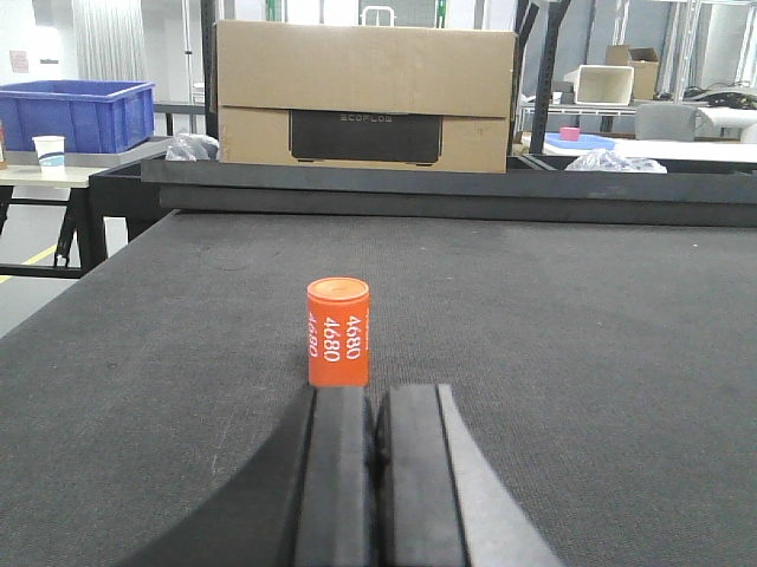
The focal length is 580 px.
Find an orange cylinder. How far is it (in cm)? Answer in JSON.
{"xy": [337, 300], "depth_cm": 41.2}
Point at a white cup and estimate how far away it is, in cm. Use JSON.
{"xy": [51, 156], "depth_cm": 128.7}
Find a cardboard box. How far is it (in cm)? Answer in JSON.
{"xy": [314, 95], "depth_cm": 88.2}
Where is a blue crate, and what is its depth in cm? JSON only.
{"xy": [103, 117], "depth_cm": 135.4}
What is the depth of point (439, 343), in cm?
51.1
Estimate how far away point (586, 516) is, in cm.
31.5
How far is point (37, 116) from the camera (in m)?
1.331
